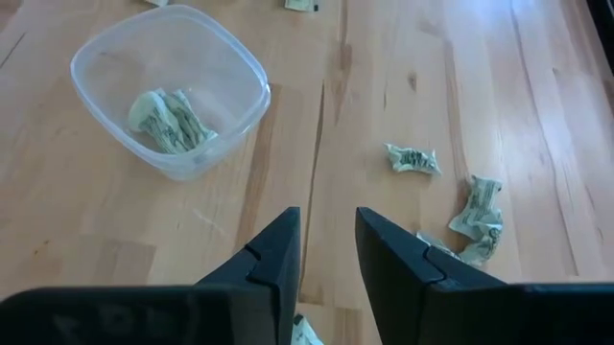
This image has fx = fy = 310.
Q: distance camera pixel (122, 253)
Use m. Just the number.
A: 0.174
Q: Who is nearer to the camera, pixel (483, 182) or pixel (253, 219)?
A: pixel (253, 219)
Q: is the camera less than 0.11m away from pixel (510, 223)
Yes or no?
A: no
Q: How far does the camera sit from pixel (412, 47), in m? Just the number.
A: 0.298
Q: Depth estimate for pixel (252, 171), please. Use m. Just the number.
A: 0.212
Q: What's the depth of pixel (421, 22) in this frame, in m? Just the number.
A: 0.316
